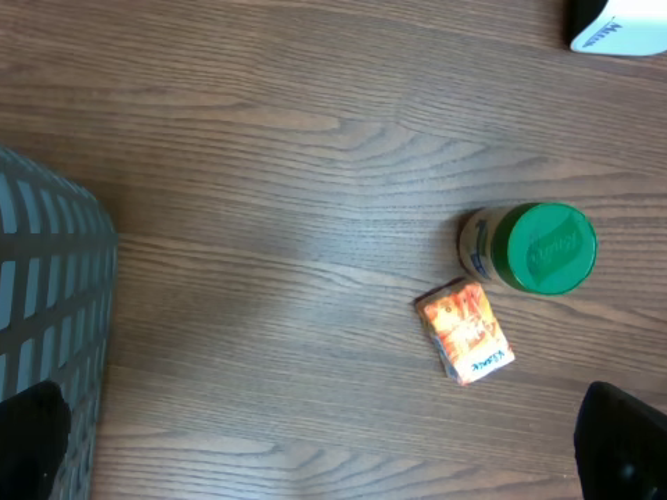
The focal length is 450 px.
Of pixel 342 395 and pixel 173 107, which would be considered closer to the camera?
pixel 173 107

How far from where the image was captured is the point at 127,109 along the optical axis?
1.174 ft

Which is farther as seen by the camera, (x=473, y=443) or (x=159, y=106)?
(x=473, y=443)

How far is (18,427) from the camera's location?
0.073 m

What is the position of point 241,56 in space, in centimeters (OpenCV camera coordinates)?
(-7.7, -16.0, 36.8)

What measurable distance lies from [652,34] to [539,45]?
0.079 meters

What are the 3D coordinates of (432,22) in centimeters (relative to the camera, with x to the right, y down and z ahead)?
(8.4, -19.3, 38.9)

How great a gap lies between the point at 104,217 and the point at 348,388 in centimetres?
24.4

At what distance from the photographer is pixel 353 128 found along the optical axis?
15.13 inches

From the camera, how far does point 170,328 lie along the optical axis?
372 millimetres

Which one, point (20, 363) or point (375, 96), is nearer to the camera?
point (20, 363)

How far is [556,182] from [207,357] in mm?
339

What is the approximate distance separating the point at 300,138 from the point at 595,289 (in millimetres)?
295

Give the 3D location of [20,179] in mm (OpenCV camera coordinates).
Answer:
(-131, -29, 178)

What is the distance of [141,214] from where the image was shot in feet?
1.192

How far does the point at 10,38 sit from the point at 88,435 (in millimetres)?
321

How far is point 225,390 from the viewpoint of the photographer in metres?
0.381

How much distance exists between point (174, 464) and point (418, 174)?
0.327 m

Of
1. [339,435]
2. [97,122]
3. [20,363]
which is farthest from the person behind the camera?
[339,435]

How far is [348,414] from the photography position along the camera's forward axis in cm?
39.7

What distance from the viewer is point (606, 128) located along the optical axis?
415 millimetres

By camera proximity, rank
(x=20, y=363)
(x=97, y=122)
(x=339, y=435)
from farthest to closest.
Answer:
(x=339, y=435)
(x=97, y=122)
(x=20, y=363)

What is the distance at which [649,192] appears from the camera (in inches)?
16.67
